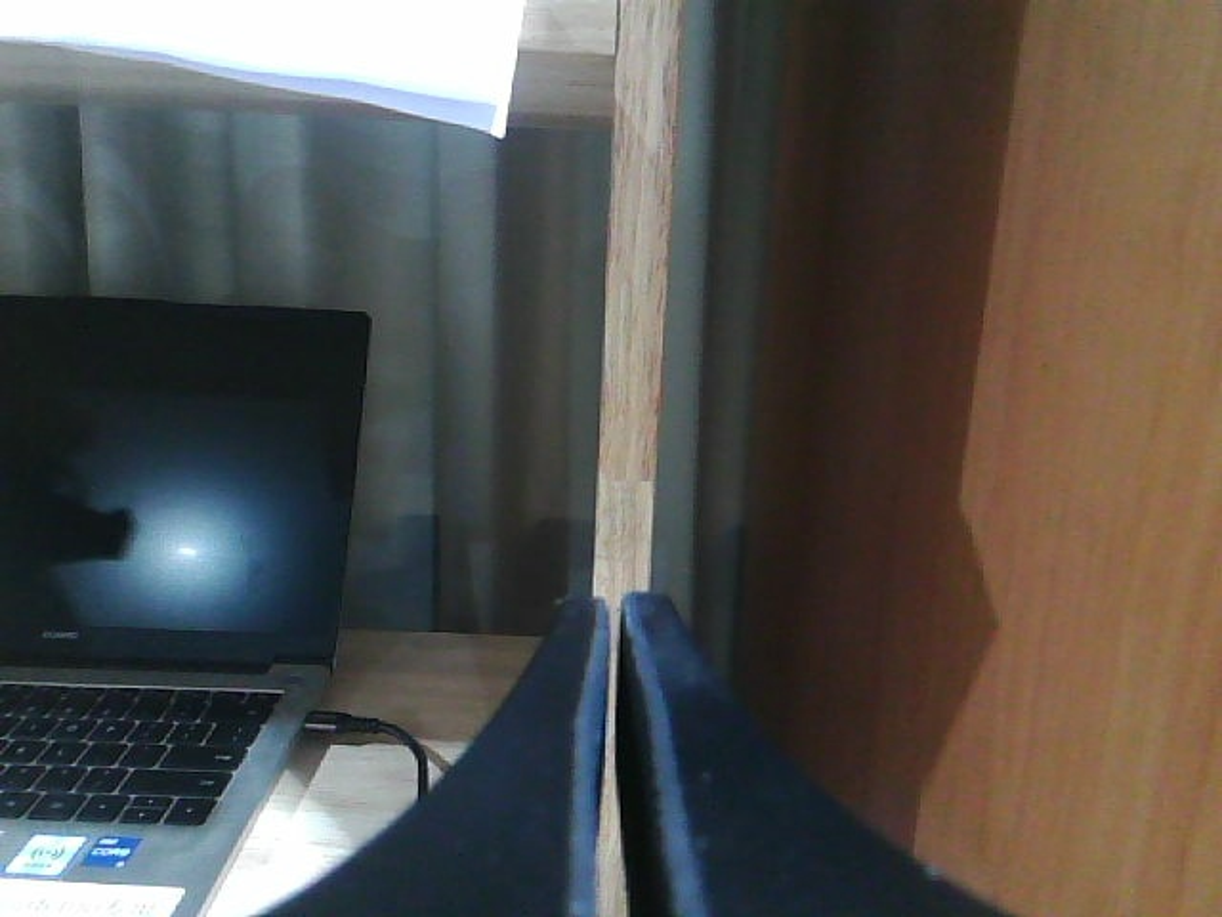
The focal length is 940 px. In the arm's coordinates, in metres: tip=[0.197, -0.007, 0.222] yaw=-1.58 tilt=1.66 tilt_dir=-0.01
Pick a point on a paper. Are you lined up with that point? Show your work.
Paper: pixel (430, 58)
Spot straight below the gripper: below the image
Gap right in the image ≈ -0.046 m
Gap up in the image ≈ 0.131 m
Image right, in the arm's axes = (cos(yaw), sin(yaw)) = (cos(-1.58), sin(-1.58)) = (-0.009, -1.000)
Image up, in the arm's axes = (-sin(yaw), cos(yaw)) = (1.000, -0.009)
Move = gap right * image right + gap up * image up = -0.046 * (-0.009, -1.000) + 0.131 * (1.000, -0.009) = (0.131, 0.045) m
New position = tip + move = (0.197, -0.007) + (0.131, 0.045) = (0.328, 0.038) m
Length of the move = sqrt(0.131^2 + 0.045^2) = 0.139 m
Lined up (within 0.02 m)? 0.139 >= 0.02, so no
